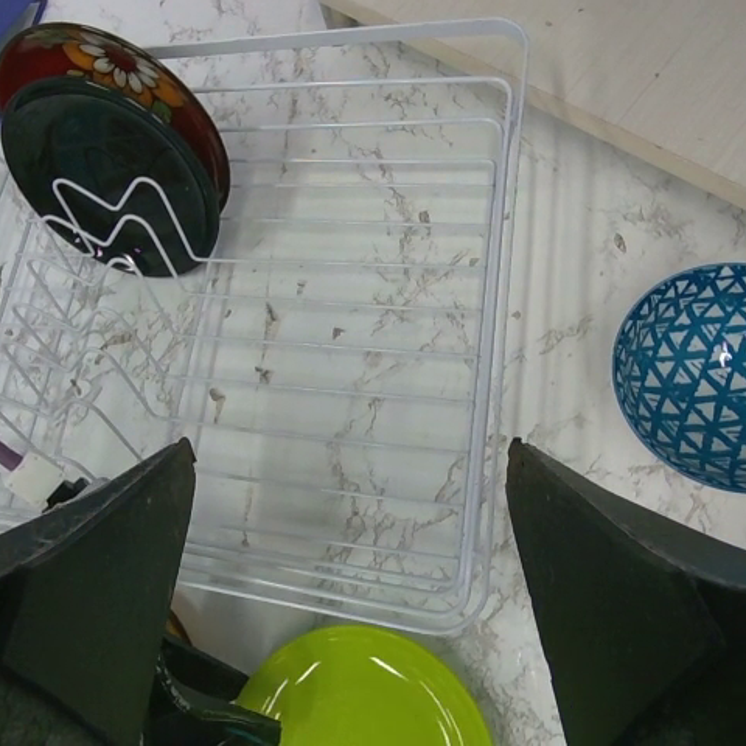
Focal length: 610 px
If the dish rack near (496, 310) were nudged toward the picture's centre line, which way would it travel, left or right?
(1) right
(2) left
2
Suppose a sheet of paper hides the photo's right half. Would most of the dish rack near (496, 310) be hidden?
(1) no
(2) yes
2
